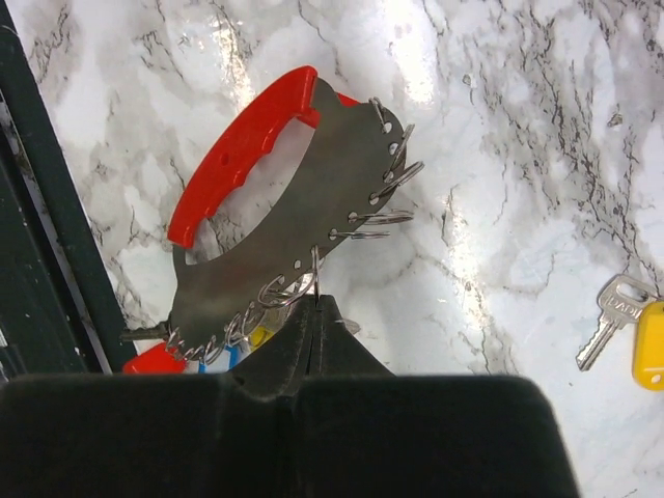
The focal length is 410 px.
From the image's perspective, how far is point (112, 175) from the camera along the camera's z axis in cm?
22.0

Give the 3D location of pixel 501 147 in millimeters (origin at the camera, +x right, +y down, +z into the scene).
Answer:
(80, -49, 194)

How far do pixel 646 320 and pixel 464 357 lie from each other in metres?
0.089

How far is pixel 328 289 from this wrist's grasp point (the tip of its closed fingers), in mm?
70

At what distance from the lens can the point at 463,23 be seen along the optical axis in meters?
0.184

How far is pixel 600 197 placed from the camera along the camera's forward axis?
0.193m

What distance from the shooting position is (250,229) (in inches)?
8.54

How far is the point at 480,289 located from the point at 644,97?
0.114 metres

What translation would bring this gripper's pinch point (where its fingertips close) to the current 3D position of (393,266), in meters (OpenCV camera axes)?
(0.037, -0.012, 0.063)

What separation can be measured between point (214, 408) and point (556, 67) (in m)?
0.209

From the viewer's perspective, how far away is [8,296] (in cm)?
24.6

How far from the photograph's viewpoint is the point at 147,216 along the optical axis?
0.223 m

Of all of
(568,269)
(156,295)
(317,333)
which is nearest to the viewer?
(317,333)

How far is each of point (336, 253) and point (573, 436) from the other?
0.164 m

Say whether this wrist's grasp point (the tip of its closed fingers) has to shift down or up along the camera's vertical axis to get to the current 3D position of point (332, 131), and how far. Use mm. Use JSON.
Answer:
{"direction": "up", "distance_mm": 67}

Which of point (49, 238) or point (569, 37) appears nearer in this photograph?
point (569, 37)

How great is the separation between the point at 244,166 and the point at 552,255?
0.511 feet

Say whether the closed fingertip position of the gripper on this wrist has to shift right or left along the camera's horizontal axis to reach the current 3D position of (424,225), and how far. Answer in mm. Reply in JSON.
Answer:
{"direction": "right", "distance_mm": 51}

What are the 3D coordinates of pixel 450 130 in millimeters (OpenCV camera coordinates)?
(56, -58, 195)

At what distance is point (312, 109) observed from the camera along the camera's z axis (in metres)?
0.166

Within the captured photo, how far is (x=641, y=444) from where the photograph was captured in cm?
21.7

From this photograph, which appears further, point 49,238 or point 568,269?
point 49,238

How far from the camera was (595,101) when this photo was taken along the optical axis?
0.605 feet

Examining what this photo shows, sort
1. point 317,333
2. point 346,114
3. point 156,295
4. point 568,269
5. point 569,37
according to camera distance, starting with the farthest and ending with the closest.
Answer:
point 156,295
point 568,269
point 569,37
point 346,114
point 317,333

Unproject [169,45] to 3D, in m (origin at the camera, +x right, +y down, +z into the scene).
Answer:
(-0.083, -0.103, 0.202)

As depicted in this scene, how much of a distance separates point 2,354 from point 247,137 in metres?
0.220

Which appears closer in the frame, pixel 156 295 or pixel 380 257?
pixel 380 257
